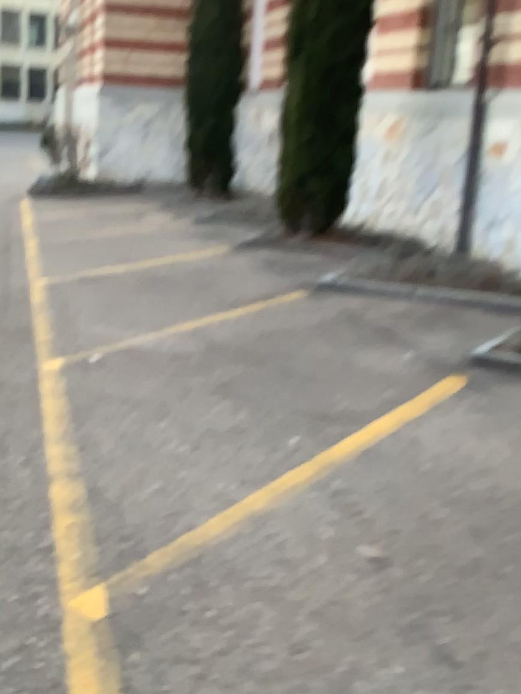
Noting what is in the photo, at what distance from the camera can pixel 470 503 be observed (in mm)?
4009

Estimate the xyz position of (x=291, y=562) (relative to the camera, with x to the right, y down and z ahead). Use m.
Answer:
(0.11, 0.78, 3.46)

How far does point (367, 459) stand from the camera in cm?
444

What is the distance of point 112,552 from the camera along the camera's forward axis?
3.43 m

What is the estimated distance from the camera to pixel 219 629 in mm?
2950

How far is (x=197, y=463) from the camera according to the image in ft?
14.3

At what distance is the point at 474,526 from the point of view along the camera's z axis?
3.81 metres

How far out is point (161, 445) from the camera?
14.9 ft

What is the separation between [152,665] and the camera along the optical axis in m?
2.74

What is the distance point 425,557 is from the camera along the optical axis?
3.53 metres
